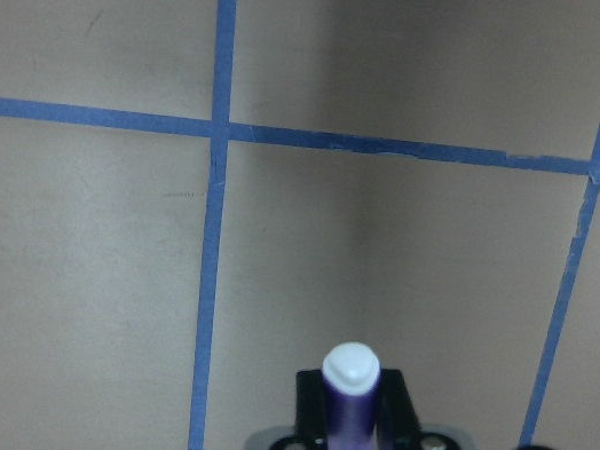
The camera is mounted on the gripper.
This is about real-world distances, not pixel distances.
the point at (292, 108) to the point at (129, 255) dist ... 13.3 cm
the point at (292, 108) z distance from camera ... 30.8 cm
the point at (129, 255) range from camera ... 32.5 cm
